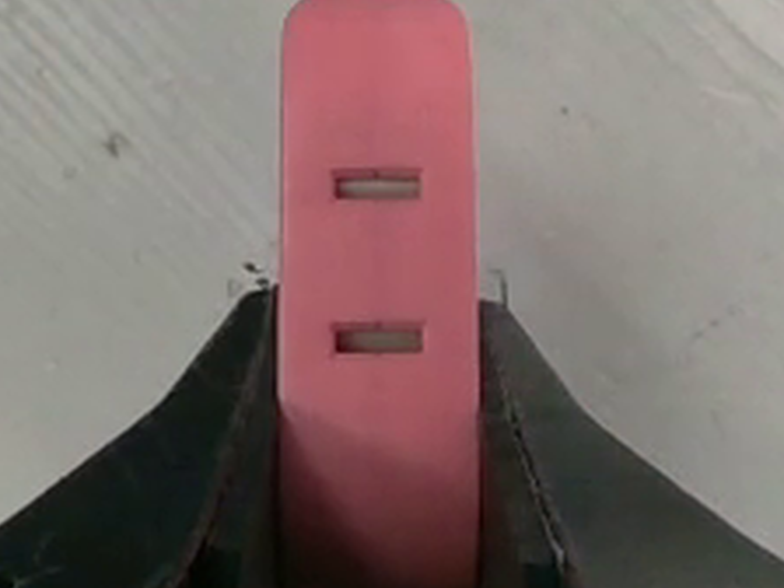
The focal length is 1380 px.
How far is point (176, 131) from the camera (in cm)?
23.5
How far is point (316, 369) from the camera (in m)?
0.115
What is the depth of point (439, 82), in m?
0.120
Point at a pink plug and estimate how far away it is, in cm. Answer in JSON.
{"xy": [376, 302], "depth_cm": 11.7}
